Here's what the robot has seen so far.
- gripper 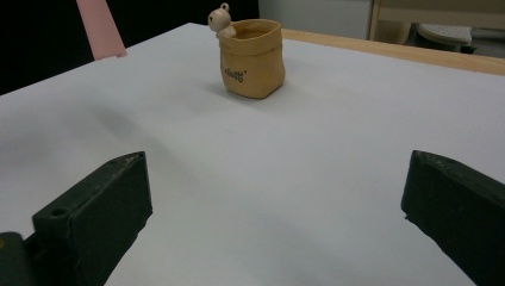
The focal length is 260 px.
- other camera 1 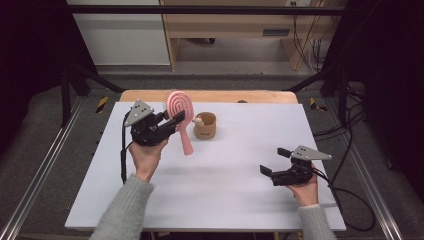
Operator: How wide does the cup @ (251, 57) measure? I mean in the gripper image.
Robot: 7.5 centimeters.
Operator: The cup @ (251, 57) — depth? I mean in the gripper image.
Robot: 29.3 centimeters.
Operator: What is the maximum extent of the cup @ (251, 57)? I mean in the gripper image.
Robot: 10.5 centimeters.
